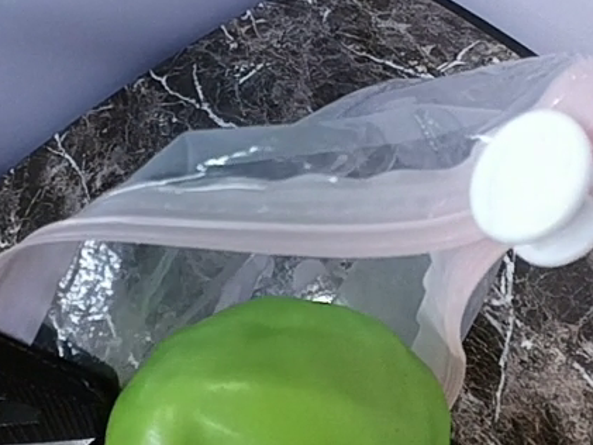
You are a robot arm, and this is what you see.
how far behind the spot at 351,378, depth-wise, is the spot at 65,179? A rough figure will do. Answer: 479 mm behind.
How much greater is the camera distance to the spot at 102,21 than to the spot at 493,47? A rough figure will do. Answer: By about 91 mm.
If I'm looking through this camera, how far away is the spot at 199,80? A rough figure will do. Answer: Close to 584 mm.
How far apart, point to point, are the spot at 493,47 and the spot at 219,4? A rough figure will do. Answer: 397 mm or so.
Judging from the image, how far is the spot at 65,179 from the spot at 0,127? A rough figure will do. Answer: About 170 mm, straight-line.
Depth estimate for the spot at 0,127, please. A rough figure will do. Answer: Close to 602 mm.
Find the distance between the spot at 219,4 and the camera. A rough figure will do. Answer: Roughly 661 mm.
